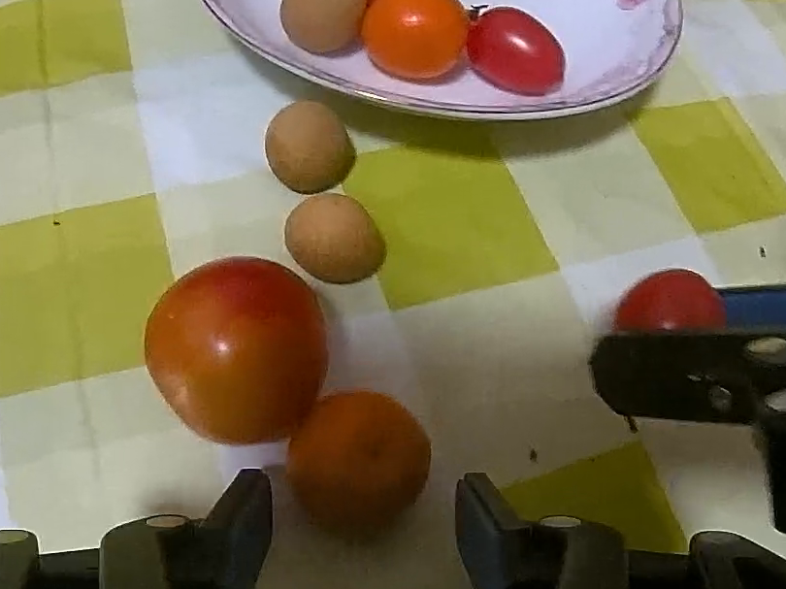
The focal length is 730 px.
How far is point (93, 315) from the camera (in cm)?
18.8
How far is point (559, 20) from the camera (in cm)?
25.7
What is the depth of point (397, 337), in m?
0.198
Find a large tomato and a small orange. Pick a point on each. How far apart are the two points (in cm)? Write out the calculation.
Large tomato: pixel (236, 348), depth: about 15.1 cm
Small orange: pixel (357, 460), depth: about 14.6 cm
Difference in the image plane: about 3.4 cm
Depth difference = 15.1 - 14.6 = 0.5 cm
Straight-line distance = sqrt(difference in the image plane^2 + depth difference^2) = sqrt(3.4^2 + 0.5^2) = 3.4 cm
